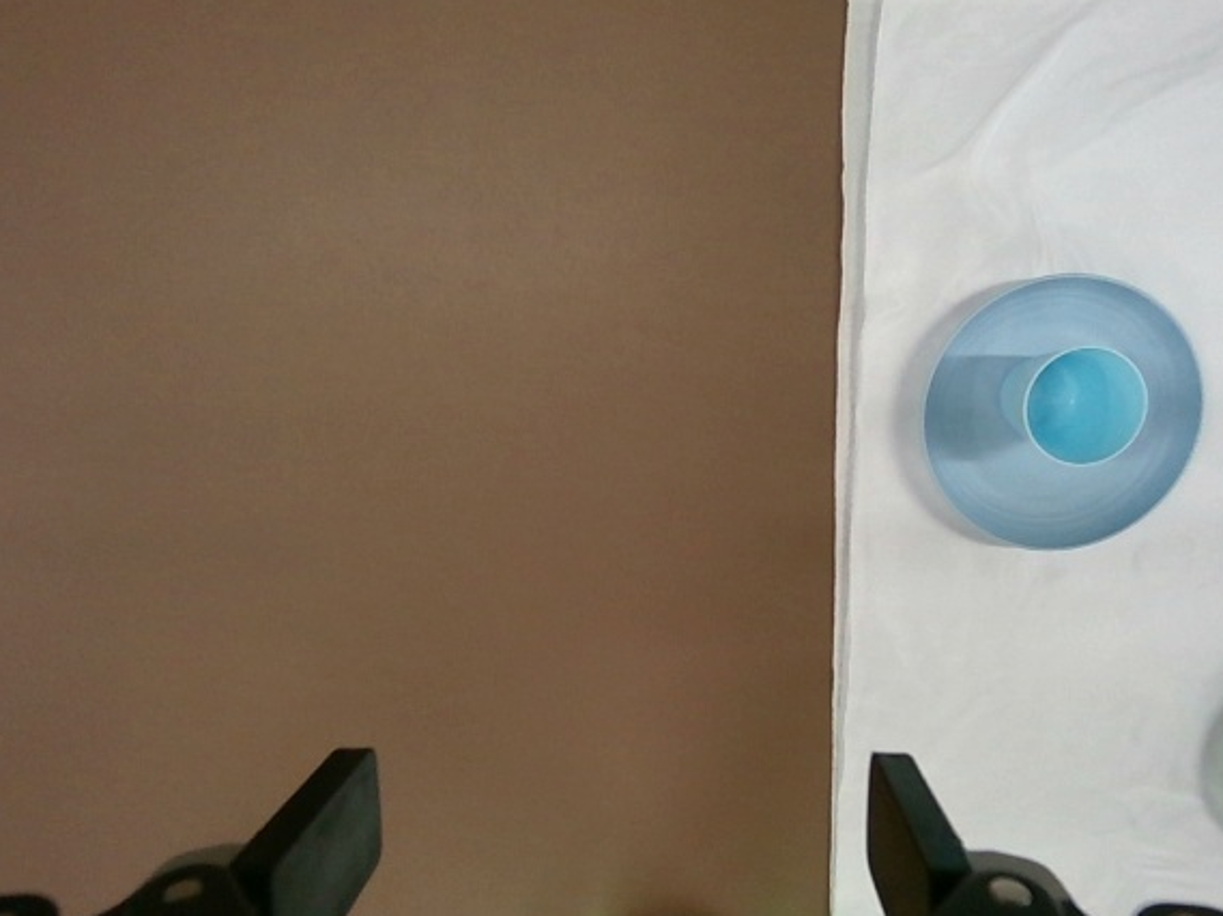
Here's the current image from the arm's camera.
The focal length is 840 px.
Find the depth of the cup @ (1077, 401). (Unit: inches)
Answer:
22.9
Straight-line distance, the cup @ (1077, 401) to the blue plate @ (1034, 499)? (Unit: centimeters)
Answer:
8.0
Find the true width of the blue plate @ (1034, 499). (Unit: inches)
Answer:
7.6
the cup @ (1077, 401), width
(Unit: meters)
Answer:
0.094
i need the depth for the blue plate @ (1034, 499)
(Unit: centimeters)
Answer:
61.7
